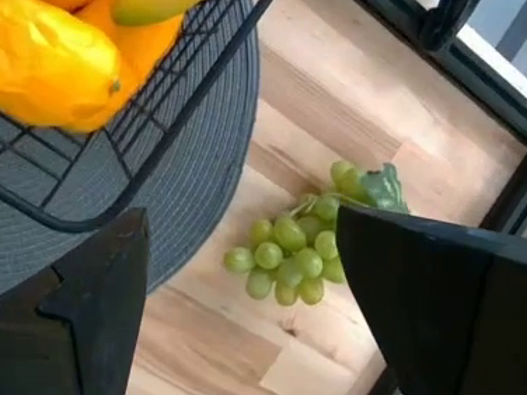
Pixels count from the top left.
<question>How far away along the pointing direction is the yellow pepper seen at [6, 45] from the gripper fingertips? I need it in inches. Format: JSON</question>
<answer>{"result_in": 4.2}</answer>
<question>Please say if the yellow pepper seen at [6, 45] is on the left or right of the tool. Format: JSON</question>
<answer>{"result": "left"}</answer>
